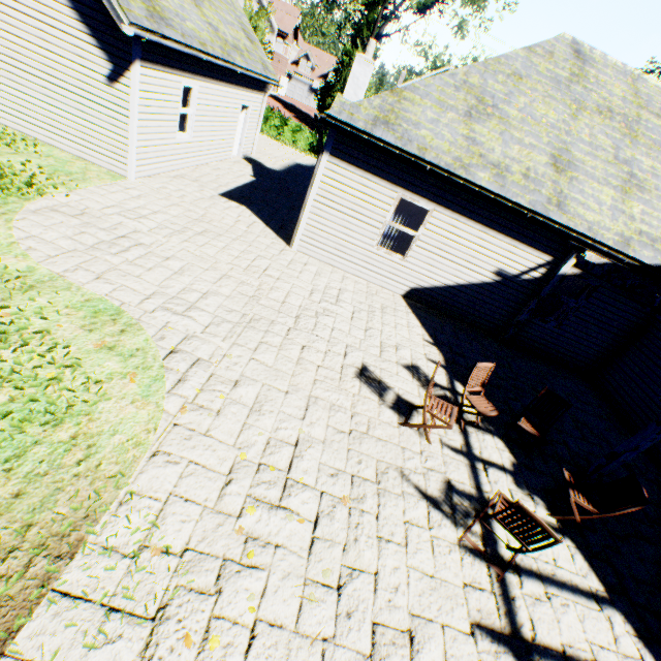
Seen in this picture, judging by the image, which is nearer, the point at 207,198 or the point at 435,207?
the point at 435,207

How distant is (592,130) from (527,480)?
9.69 m

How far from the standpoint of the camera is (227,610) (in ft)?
9.48

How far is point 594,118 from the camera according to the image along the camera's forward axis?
9344mm

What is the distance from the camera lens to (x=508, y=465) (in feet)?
18.9

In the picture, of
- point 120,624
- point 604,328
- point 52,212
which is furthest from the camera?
point 604,328

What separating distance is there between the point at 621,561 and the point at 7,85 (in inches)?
641

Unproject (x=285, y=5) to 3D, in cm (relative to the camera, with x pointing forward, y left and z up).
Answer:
(4753, 646, 4671)

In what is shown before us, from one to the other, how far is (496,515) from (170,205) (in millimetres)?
9773

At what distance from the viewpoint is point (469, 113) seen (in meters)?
8.42

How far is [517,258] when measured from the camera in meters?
8.87

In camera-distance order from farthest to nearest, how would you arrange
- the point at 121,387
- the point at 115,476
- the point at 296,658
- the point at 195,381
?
the point at 195,381, the point at 121,387, the point at 115,476, the point at 296,658

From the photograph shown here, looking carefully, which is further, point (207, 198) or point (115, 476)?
point (207, 198)

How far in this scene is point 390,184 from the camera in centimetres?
835

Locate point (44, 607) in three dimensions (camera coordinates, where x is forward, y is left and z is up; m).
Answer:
(2.52, 2.17, -2.11)

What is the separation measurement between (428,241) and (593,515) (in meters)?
6.69

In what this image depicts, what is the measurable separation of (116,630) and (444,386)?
6072 millimetres

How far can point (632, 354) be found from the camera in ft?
30.6

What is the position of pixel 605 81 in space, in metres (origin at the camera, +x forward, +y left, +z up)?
(9.91, -8.26, 7.48)

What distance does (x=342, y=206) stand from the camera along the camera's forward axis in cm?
880

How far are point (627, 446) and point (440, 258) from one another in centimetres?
569

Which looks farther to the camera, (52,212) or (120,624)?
(52,212)

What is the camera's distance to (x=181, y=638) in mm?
2654
